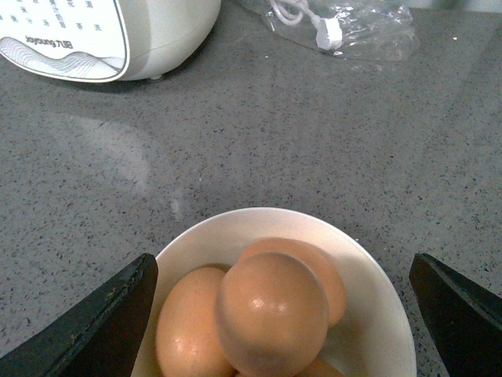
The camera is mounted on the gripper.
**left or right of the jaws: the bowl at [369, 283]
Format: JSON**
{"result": "right"}

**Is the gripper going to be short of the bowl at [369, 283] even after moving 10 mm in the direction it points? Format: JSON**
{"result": true}

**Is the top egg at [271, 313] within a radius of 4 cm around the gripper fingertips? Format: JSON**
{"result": true}

